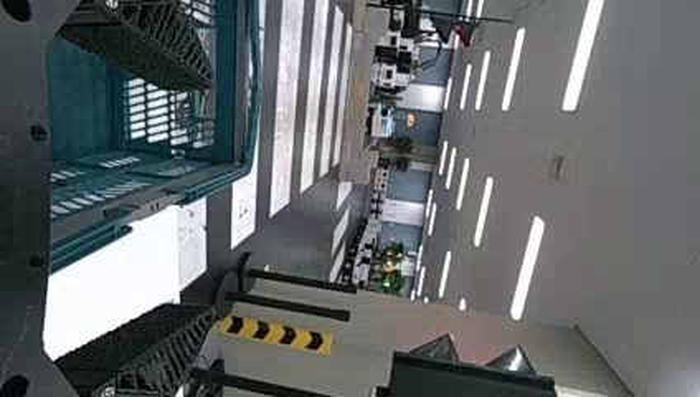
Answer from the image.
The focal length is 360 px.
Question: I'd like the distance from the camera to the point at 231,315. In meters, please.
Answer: roughly 2.531 meters

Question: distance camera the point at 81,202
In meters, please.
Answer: roughly 0.240 meters

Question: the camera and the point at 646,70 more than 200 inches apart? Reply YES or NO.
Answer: NO

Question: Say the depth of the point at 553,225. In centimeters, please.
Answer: roughly 360.4 centimeters

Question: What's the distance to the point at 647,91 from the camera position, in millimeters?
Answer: roughly 2482 millimeters

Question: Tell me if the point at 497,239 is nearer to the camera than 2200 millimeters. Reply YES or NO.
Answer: NO

